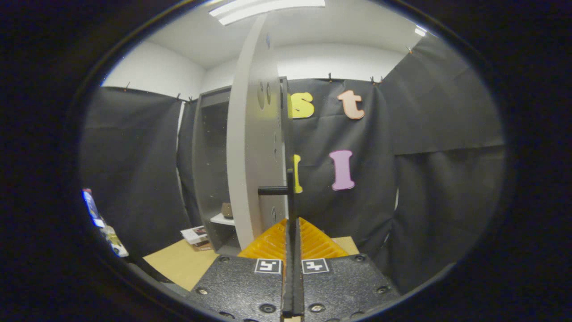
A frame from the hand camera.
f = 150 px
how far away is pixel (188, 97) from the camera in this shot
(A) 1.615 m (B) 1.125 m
(B)
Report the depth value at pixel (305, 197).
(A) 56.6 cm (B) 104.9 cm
(B)
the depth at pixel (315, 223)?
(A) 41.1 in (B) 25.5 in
(A)
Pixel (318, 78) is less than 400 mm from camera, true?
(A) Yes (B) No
(B)
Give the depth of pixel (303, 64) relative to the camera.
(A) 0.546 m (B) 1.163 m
(B)
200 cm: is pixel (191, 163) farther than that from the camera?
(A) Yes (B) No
(B)
